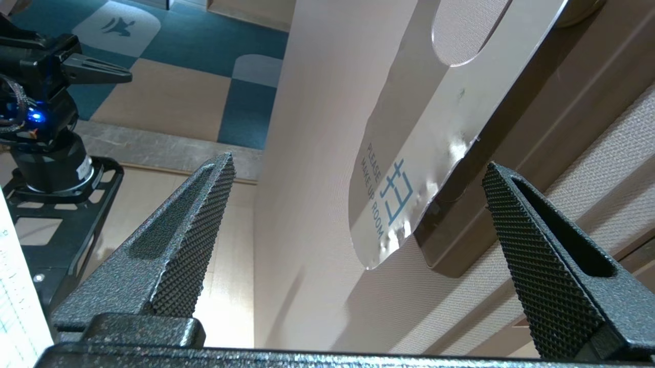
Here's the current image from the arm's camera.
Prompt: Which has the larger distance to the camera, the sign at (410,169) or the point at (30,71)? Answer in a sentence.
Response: It would be the point at (30,71).

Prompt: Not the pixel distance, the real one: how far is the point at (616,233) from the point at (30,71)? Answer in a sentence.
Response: My estimate is 53.6cm.

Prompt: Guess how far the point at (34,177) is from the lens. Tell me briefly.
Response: 47.4cm from the camera.

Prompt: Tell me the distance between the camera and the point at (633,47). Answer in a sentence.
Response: I'd estimate 11.0cm.

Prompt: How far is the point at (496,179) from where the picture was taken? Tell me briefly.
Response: Depth: 11.0cm.

